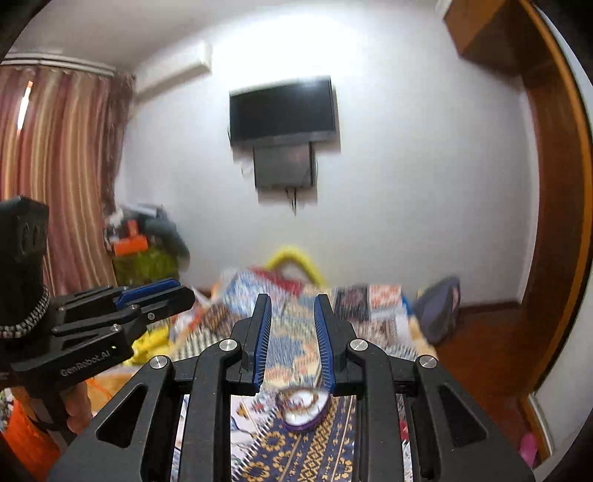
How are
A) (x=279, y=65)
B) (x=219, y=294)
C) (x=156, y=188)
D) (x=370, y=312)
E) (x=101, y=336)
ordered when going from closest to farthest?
(x=101, y=336) < (x=370, y=312) < (x=219, y=294) < (x=279, y=65) < (x=156, y=188)

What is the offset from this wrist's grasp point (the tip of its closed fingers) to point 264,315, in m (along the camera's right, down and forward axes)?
(-0.012, -0.005, -0.030)

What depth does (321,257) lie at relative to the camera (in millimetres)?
1589

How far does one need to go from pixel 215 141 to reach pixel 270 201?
25.87 inches

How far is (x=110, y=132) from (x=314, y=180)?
6.559ft

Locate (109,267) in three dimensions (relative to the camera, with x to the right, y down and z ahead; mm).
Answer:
(-1552, 189, 1537)

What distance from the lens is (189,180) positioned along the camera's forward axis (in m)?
1.696

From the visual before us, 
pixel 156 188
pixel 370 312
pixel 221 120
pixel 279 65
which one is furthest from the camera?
pixel 156 188

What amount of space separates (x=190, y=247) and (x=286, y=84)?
1.493 meters

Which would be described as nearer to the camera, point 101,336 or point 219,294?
point 101,336

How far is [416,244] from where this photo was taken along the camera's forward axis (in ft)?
4.590

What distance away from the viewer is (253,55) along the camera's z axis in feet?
4.329

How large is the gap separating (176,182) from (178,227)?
0.389 m

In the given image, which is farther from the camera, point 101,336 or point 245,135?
point 245,135

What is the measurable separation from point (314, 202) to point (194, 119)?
3.945 ft

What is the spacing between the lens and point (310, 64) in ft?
4.121

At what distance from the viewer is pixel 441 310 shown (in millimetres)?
1163

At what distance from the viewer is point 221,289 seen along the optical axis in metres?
0.850

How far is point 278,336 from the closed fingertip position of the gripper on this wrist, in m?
0.483

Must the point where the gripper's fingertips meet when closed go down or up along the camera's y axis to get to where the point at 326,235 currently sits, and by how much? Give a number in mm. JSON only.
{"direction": "up", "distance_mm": 102}

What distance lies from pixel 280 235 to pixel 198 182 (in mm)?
795

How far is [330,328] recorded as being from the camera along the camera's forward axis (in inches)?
3.61

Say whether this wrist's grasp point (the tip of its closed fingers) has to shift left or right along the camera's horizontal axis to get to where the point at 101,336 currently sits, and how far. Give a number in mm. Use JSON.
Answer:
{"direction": "left", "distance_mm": 100}

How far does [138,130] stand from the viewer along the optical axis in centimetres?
171.1

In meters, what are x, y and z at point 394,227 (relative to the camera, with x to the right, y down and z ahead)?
(0.704, -0.119, 1.415)

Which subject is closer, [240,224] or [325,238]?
[325,238]

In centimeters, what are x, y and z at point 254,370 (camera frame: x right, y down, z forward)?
(-1.1, 4.2, 6.8)
